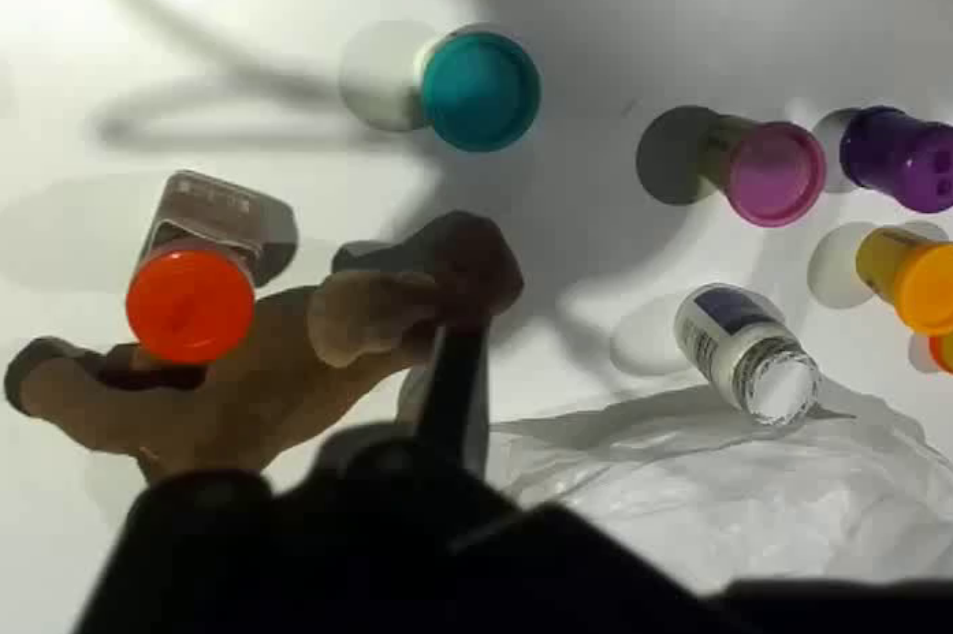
### If the red lid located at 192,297 is struck on the side facing toward the yellow cup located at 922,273, which way does it get knocked from the camera's view, left or right?
Left.

### To keep the red lid in view, which half of the photo should you cover, the left or right?
Right.

### To tow the yellow cup farther from the bottle located at 739,345, which way should the robot drag it, right or left?
Right.

### If the camera pans left, will the bottle located at 739,345 drift toward the middle of the frame?
No.

